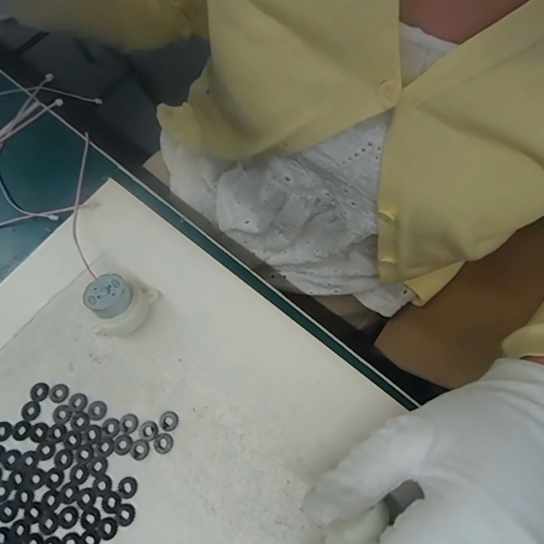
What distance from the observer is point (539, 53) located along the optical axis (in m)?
0.166

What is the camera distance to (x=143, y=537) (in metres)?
0.205

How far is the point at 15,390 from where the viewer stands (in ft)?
0.758

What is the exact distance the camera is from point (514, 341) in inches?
9.87

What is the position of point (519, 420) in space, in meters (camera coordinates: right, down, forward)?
(0.114, 0.068, 0.179)

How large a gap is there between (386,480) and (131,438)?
138mm

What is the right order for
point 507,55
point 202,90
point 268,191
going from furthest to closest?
1. point 202,90
2. point 268,191
3. point 507,55

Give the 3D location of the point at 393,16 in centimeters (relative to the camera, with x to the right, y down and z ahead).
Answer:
(5.6, -11.7, 17.8)

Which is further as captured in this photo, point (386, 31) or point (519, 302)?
point (519, 302)

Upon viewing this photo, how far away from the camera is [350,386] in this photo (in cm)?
22.4

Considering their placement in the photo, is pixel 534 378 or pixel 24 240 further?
pixel 24 240

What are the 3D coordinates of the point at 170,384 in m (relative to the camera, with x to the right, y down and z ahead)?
(-0.060, 0.066, 0.229)

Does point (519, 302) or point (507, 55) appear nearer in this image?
point (507, 55)

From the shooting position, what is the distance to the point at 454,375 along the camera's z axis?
31.1cm

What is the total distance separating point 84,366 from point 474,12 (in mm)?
271

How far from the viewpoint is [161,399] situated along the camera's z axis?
0.226 meters

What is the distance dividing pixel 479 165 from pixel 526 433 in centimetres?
13.3

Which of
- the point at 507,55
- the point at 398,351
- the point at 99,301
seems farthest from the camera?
the point at 398,351

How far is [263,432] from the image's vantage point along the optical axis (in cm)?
21.9

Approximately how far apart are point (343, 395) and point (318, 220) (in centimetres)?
16.3

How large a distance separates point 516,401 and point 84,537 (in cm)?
23.1

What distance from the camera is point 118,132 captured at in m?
0.568

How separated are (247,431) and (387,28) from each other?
0.218 metres
